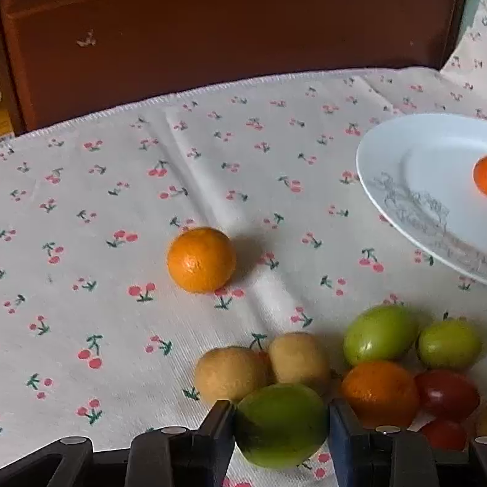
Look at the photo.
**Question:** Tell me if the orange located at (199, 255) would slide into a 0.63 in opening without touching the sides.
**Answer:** no

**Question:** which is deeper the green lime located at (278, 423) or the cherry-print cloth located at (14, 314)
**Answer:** the cherry-print cloth

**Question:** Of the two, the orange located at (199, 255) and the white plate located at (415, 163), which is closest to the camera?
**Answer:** the orange

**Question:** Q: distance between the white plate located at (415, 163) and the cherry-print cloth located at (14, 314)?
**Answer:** 0.275 m

